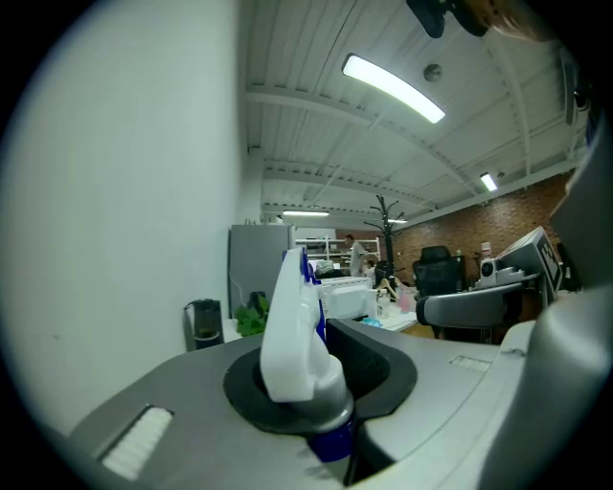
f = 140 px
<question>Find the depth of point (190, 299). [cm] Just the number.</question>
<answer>46</answer>
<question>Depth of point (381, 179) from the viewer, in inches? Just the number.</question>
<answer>104</answer>
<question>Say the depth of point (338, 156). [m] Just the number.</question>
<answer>2.09</answer>
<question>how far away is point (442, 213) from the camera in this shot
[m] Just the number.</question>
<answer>3.13</answer>
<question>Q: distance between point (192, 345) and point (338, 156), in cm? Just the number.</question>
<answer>265</answer>
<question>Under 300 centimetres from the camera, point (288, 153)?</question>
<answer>yep</answer>
